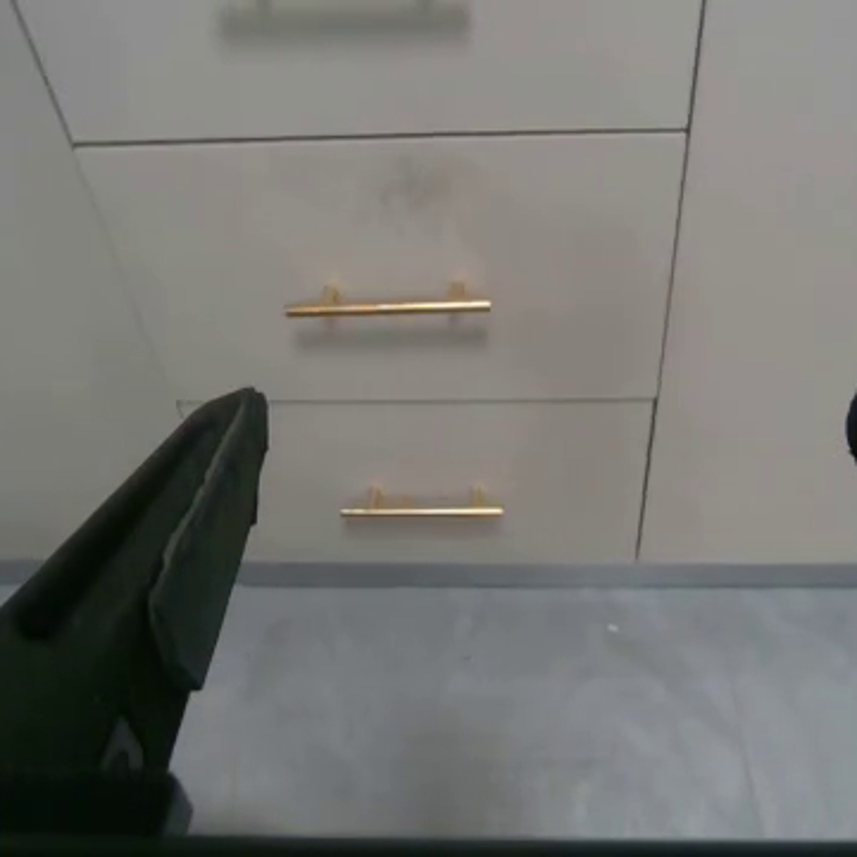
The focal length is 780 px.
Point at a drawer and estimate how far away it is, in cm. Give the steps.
Pixel: (527, 217)
Opposite edges: (127, 277), (670, 265)
Span in the image = √((670 - 127)² + (277 - 265)²) = 543 px
Physical span ≈ 41.6 cm
Distance = focal length · physical span / span in the image = 780 · 41.6 / 543 = 59.8 cm
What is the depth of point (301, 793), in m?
0.701
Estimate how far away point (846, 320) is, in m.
0.622
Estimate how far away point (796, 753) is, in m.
0.734
